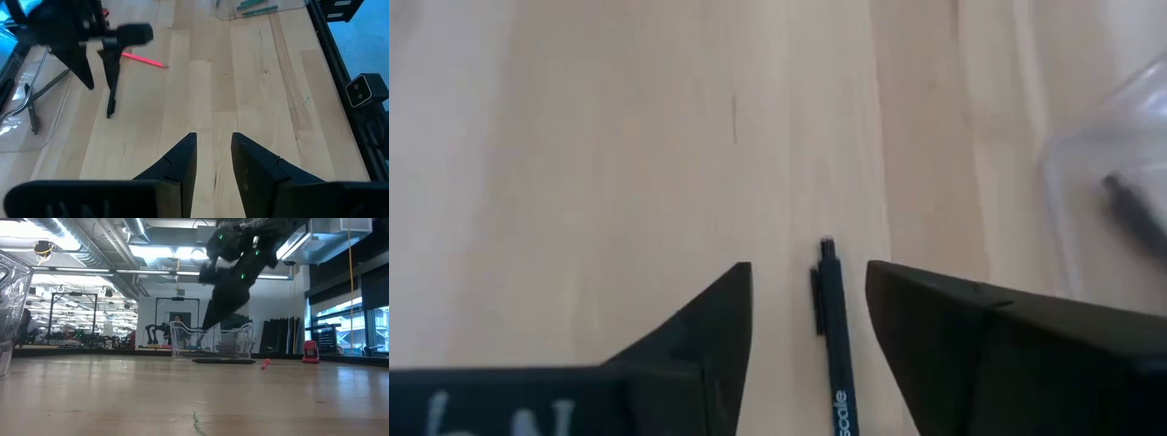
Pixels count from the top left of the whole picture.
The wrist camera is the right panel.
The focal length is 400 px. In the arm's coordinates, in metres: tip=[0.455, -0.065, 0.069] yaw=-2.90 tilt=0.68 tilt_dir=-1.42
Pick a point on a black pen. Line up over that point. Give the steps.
Black pen: pixel (832, 352)
Going straight down, the gripper lands at: (786, 311)
Error right in the picture ≈ 0.020 m
Error up in the picture ≈ -0.019 m
Picture right, in the arm's axes = (cos(yaw), sin(yaw)) = (cos(-2.90), sin(-2.90)) = (-0.971, -0.239)
Picture up, in the arm's axes = (-sin(yaw), cos(yaw)) = (0.239, -0.971)
Move = error right × picture right + error up × picture up = 0.020 × (-0.971, -0.239) + (-0.019) × (0.239, -0.971) = (-0.024, 0.014) m
Target = tip + move = (0.455, -0.065) + (-0.024, 0.014) = (0.431, -0.051) m
Length of the move = √((-0.024)² + 0.014²) = 0.028 m
Already lined up (within 0.02 m)? 0.028 ≥ 0.02, so no
